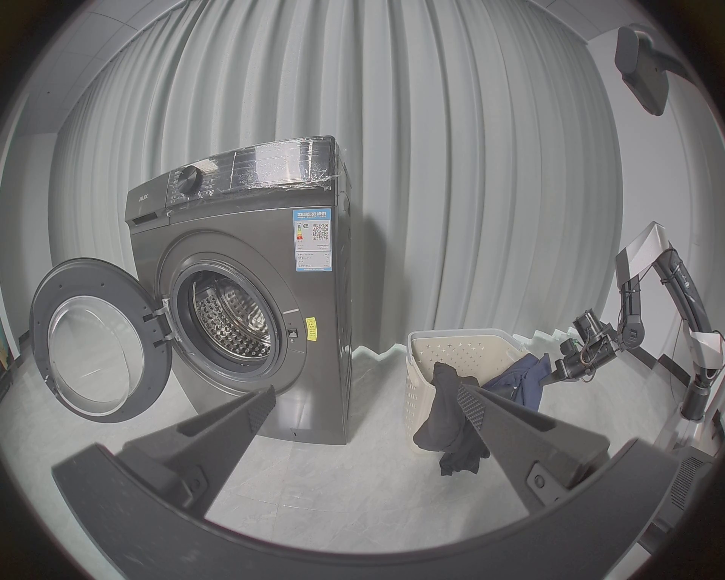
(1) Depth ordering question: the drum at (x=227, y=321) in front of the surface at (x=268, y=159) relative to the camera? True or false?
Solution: False
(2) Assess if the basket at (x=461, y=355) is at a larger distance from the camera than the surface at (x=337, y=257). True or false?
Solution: True
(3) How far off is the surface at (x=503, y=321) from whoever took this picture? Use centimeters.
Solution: 102.7 centimeters
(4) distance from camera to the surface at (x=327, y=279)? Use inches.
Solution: 13.9 inches
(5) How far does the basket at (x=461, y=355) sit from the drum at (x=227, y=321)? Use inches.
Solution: 32.9 inches
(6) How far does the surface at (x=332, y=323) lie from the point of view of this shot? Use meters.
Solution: 0.385 meters
